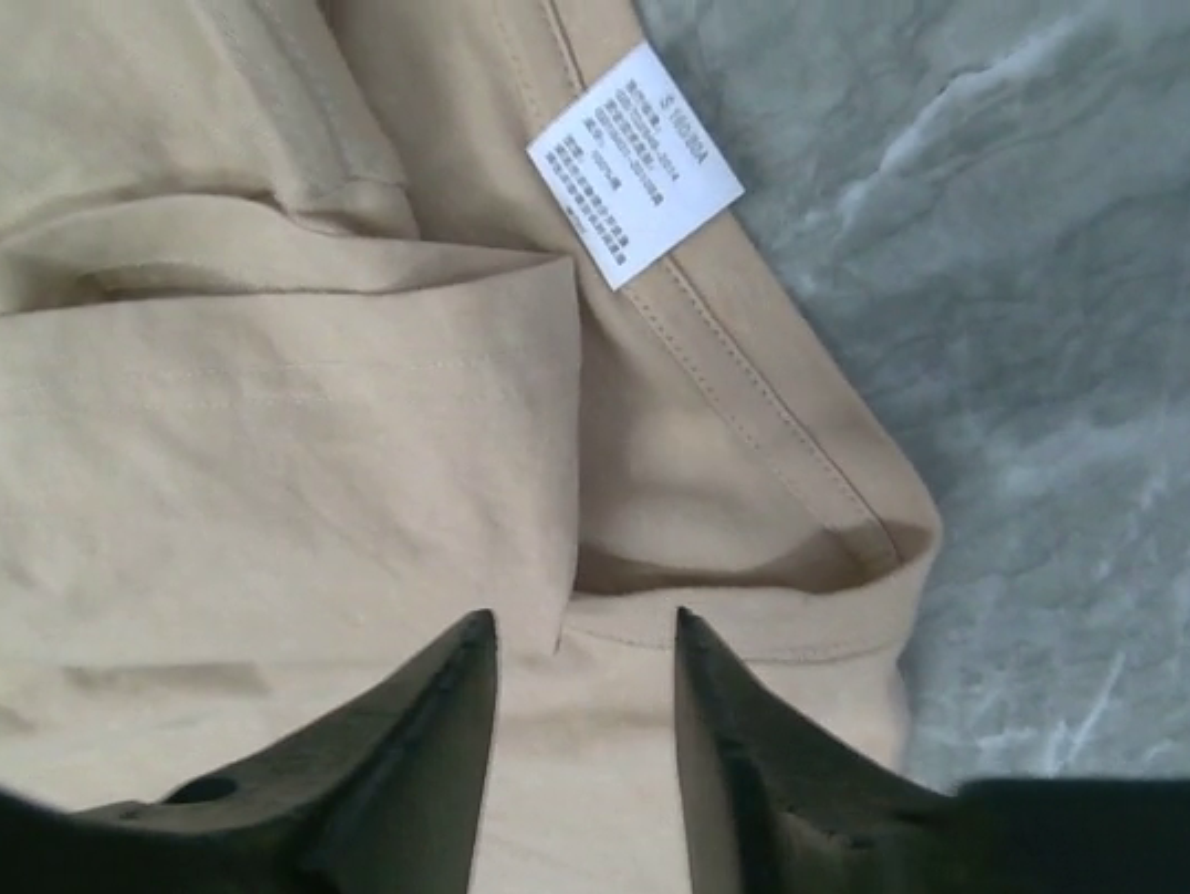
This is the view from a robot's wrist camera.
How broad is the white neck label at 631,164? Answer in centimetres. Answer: 3.0 cm
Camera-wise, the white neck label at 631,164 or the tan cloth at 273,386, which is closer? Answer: the white neck label
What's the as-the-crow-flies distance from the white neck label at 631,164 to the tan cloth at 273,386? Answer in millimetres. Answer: 87 mm
